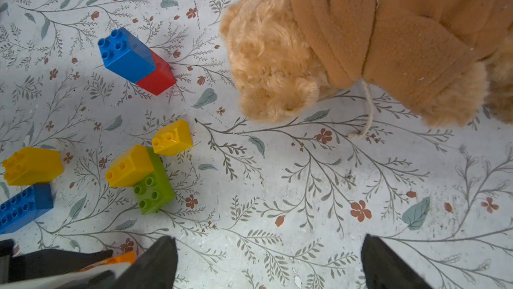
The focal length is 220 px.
the blue brick at [126, 56] relative to the jaws, all three axes please
Measure in millimetres. No need to be exact.

147 millimetres left, 43 millimetres up and 167 millimetres forward

Is the lime green brick at [153, 190] less than 93 millimetres from the gripper's fingertips? Write 1 for yes and 0 for no.

0

How far away along the pointing direction is the yellow brick at [130, 166] from the gripper fingertips (millimetres)? No need to be exact.

122 millimetres

Shift the hand to face the brown plush toy: how much over and up or down (millimetres)? No need to be exact.

102 millimetres right and 83 millimetres up

What forward advance puts the fingertips level with the brown plush toy (millimetres)? No need to be exact.

100 millimetres

what's the side-to-side gap from the fingers to the yellow brick at [130, 166]
Measure in millimetres. No need to be exact.

143 millimetres left

